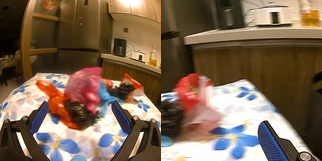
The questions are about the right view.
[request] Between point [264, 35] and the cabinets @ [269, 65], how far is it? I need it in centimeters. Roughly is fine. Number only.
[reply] 17
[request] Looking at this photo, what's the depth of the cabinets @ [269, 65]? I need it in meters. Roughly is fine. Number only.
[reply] 0.89
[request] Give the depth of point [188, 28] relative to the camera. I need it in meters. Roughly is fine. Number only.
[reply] 0.97
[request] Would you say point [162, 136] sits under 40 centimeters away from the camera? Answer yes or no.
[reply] Yes
